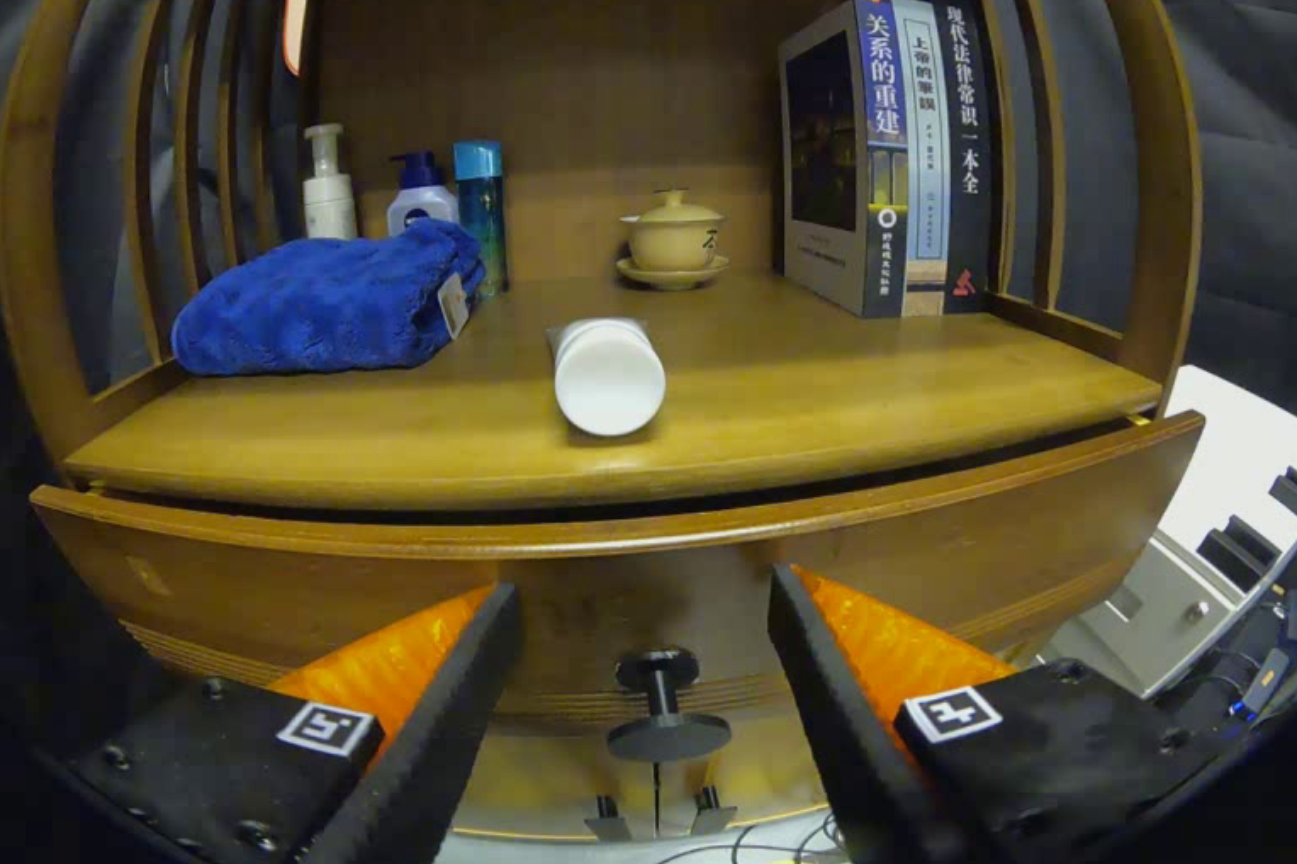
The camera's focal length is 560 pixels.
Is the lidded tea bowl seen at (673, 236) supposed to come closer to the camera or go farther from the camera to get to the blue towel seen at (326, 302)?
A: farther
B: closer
B
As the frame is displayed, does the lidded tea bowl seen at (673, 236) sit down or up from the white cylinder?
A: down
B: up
B
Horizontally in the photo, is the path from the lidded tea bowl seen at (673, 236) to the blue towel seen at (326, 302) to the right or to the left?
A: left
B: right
A
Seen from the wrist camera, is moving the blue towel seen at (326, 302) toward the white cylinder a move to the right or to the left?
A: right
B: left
A
